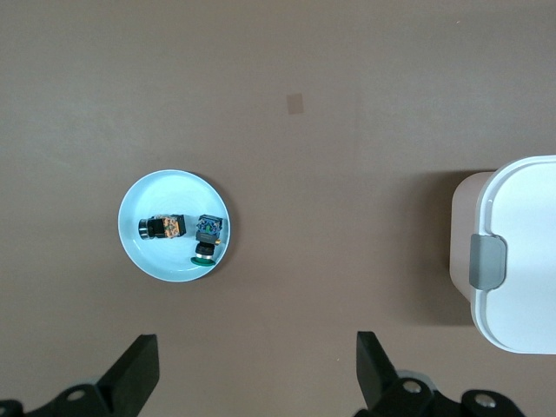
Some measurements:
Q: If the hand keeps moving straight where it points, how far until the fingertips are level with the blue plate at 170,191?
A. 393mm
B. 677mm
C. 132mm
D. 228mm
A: A
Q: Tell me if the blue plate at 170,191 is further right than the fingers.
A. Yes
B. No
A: B
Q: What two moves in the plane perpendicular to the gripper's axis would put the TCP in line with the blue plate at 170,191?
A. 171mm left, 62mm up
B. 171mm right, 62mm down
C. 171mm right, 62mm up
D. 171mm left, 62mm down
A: A
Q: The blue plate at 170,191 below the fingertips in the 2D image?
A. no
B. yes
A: A
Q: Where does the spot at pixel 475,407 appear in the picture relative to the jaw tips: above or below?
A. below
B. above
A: A
